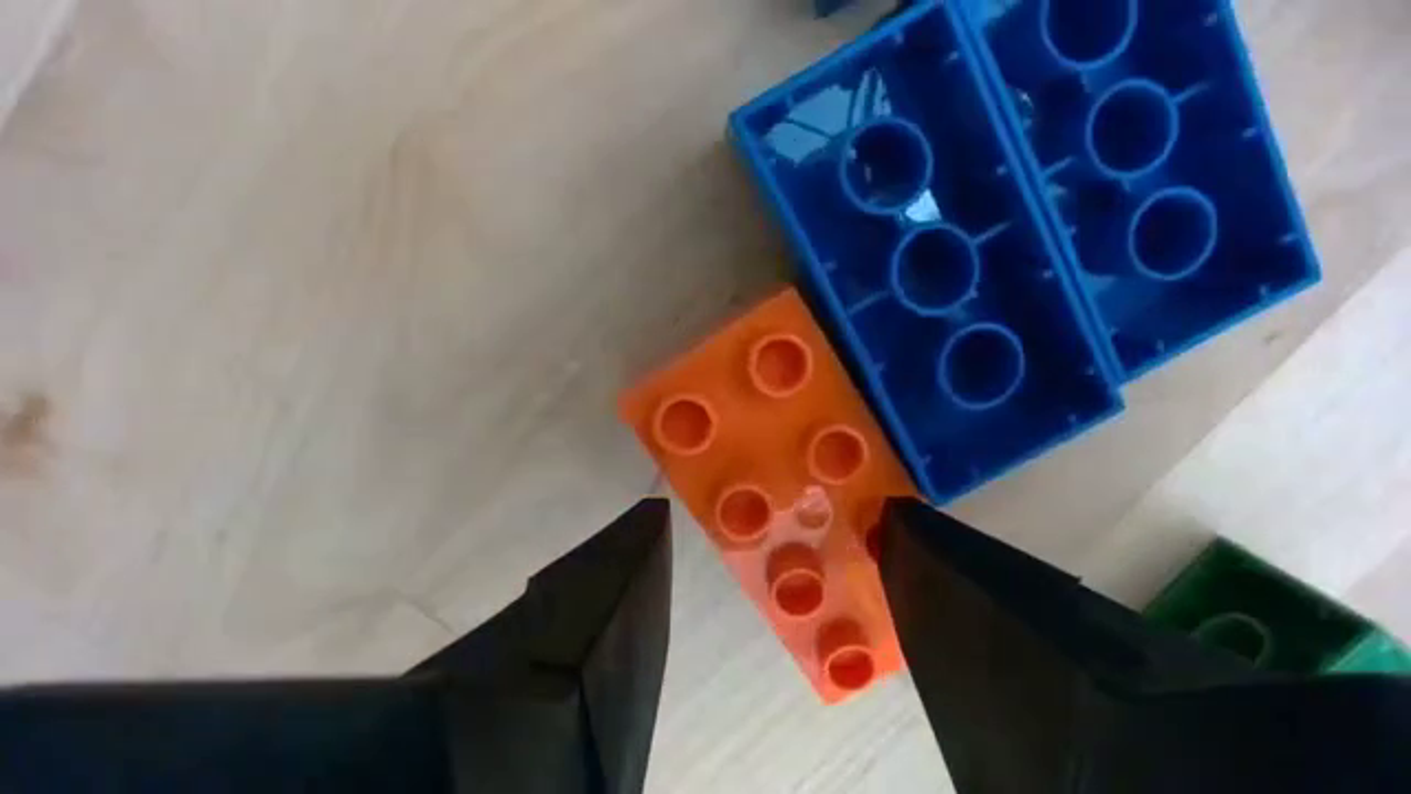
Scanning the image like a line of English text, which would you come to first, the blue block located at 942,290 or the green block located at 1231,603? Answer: the blue block
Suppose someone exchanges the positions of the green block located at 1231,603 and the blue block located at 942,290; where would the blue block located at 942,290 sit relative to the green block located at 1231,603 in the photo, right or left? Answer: right
